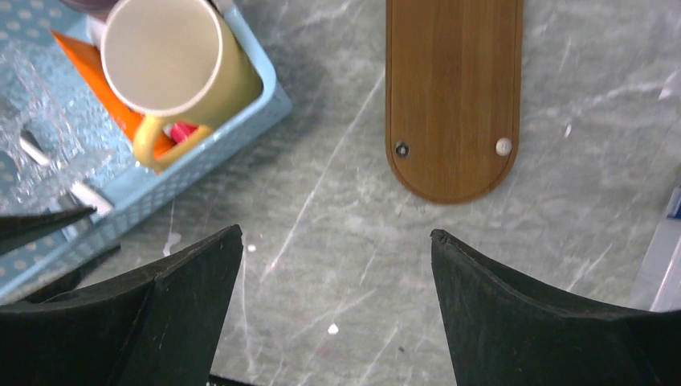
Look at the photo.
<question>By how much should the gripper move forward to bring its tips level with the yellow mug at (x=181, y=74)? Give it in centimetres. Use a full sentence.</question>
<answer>The forward offset of the yellow mug at (x=181, y=74) from the gripper's fingertips along the approach axis is 13.0 centimetres.</answer>
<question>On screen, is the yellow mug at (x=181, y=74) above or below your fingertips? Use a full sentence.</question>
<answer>In the image, the yellow mug at (x=181, y=74) is above the fingertips.</answer>
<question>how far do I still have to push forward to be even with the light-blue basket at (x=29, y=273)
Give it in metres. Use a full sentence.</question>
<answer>The gripper's remaining advance to be level with the light-blue basket at (x=29, y=273) is 0.042 metres.</answer>
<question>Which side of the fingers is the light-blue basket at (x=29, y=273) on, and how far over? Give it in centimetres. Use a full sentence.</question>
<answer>The side-to-side move that centers the gripper on the light-blue basket at (x=29, y=273) is 24.2 centimetres left.</answer>
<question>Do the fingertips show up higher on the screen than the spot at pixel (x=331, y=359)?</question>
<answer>Yes.</answer>
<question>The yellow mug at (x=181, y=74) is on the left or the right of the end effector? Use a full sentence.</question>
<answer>Relative to the gripper, the yellow mug at (x=181, y=74) is on the left.</answer>
